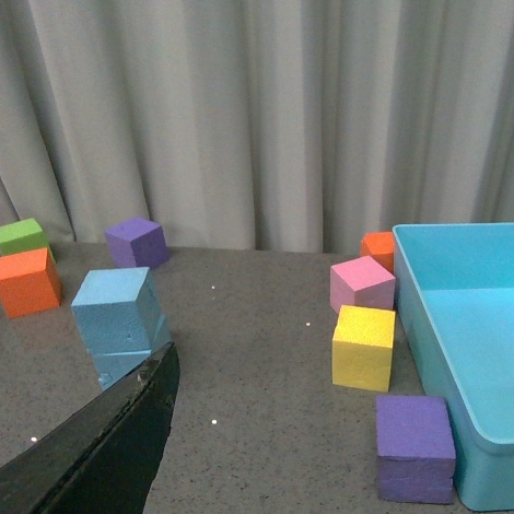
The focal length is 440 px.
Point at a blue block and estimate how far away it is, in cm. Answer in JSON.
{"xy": [117, 312], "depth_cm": 39.1}
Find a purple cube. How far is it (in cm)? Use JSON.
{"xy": [136, 243], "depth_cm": 63.1}
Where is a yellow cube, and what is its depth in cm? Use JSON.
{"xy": [362, 341], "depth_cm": 43.0}
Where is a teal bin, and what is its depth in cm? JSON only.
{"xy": [489, 292], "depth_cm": 60.6}
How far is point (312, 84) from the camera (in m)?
0.592
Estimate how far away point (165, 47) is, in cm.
57.3
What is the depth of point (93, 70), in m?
0.581
